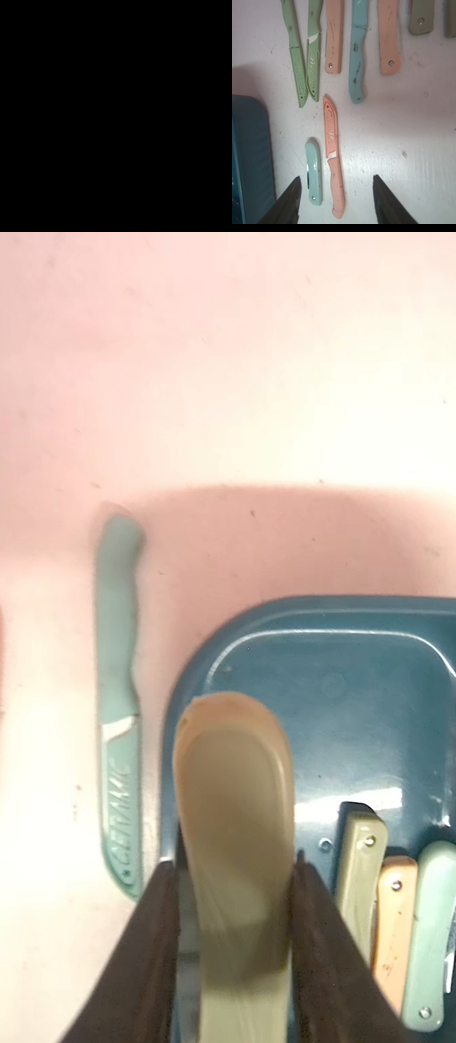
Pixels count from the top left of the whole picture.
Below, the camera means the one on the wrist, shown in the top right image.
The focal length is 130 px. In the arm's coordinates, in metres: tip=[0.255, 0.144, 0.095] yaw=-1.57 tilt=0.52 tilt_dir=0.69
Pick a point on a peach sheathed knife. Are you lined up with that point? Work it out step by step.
Peach sheathed knife: at (331, 131)
Where the gripper would land: (361, 146)
Offset right in the image ~ -0.044 m
Offset up in the image ~ 0.017 m
Image right, in the arm's axes = (cos(yaw), sin(yaw)) = (cos(-1.57), sin(-1.57)) = (0.001, -1.000)
Image up, in the arm's axes = (-sin(yaw), cos(yaw)) = (1.000, 0.001)
Move = offset right * image right + offset up * image up = -0.044 * (0.001, -1.000) + 0.017 * (1.000, 0.001) = (0.017, 0.044) m
Goal = tip + move = (0.255, 0.144) + (0.017, 0.044) = (0.272, 0.188) m
Length of the move = sqrt(0.017**2 + 0.044**2) = 0.047 m
Lined up (within 0.02 m)? 0.047 >= 0.02, so no
